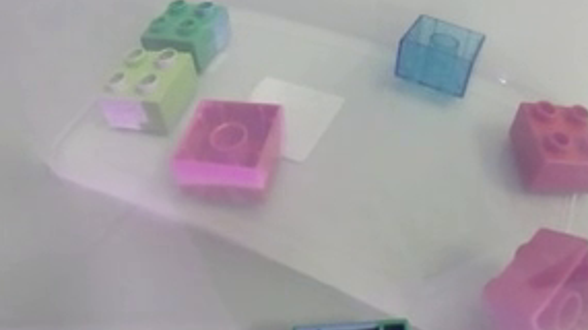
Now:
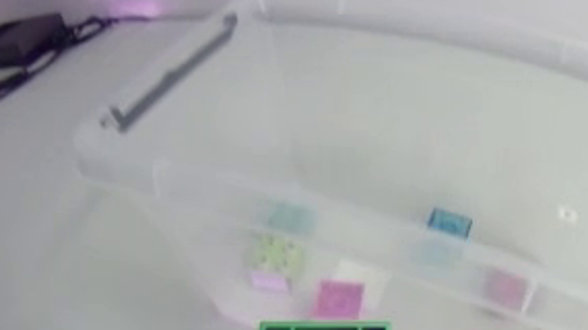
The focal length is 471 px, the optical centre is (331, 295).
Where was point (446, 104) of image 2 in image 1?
out of view
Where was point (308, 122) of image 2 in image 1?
out of view
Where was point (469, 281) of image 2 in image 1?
moved
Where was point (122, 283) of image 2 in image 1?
out of view
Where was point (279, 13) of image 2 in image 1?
out of view
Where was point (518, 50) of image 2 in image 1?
out of view
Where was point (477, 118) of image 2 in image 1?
out of view
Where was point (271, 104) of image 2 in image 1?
out of view
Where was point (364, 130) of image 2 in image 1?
out of view
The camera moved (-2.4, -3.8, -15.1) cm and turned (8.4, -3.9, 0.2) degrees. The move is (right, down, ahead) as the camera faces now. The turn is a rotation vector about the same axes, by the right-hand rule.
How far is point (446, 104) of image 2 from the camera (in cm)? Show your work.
Match in image 1: out of view, so can't triangulate
Depth by eye ≈ 27.3 cm
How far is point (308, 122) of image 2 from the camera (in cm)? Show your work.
Match in image 1: out of view, so can't triangulate
Depth by eye ≈ 33.5 cm
